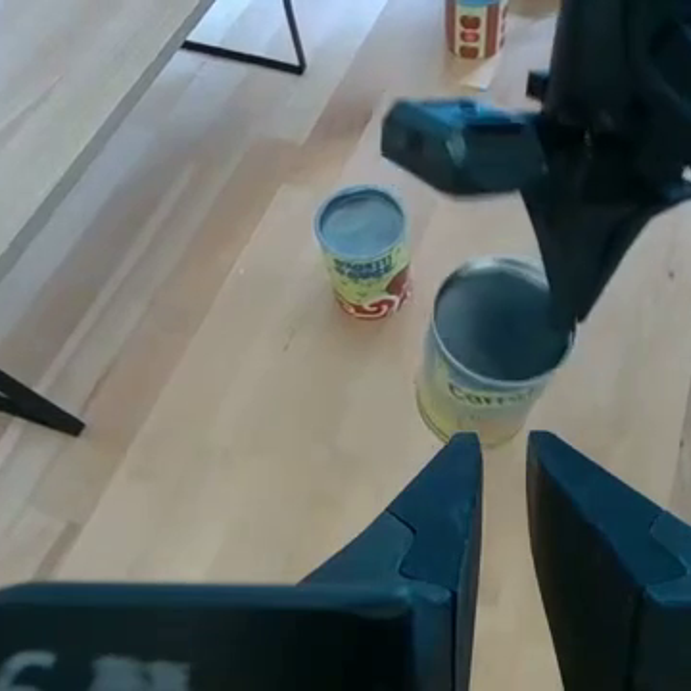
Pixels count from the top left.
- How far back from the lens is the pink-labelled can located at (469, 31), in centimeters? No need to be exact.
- about 60 centimeters
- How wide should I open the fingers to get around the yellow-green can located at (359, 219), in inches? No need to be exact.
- about 2 inches
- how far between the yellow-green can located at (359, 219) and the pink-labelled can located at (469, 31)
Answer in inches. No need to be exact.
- about 11 inches
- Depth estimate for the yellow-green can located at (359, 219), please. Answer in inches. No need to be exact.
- about 17 inches
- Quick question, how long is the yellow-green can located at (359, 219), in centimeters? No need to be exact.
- about 10 centimeters
